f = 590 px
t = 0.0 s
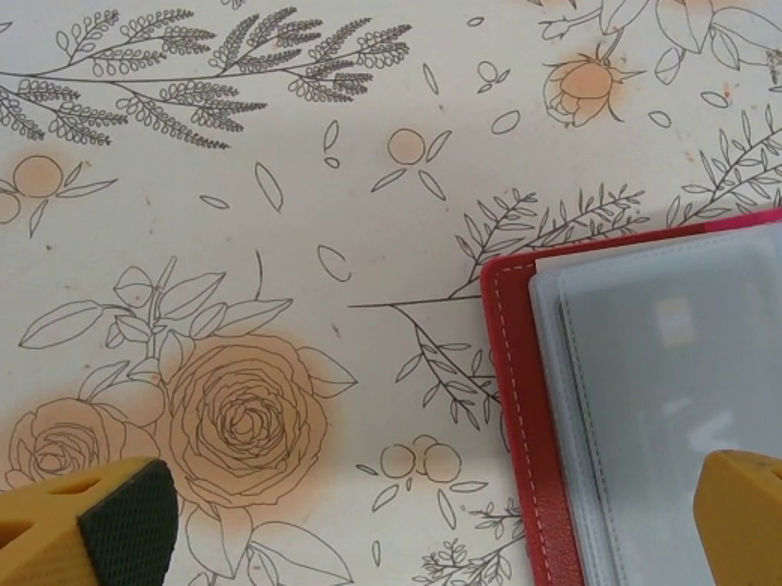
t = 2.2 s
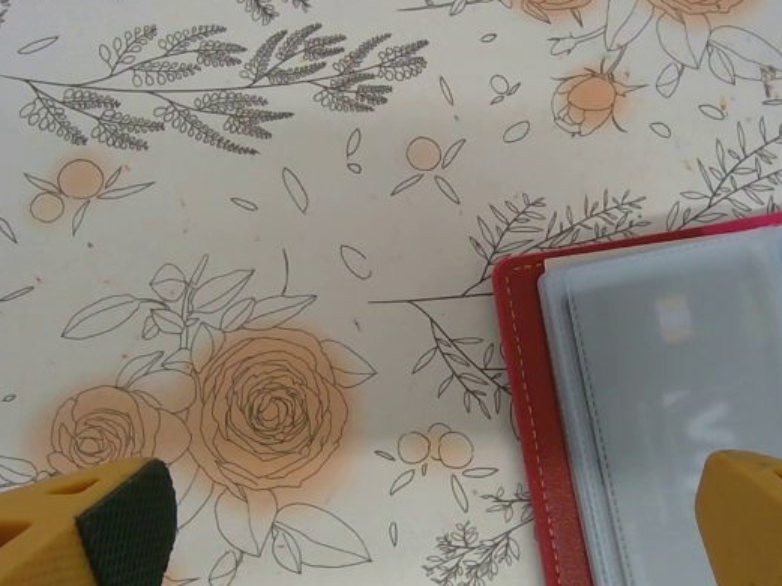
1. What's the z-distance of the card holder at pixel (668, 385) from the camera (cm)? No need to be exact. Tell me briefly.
Its depth is about 14 centimeters.
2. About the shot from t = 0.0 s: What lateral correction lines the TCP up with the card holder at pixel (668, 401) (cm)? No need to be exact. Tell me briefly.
Probably 5 centimeters to the right.
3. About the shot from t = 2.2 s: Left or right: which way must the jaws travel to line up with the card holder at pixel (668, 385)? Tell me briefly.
The answer is right.
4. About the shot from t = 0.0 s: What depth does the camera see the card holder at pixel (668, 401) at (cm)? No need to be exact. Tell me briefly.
Roughly 13 centimeters from the viewpoint.
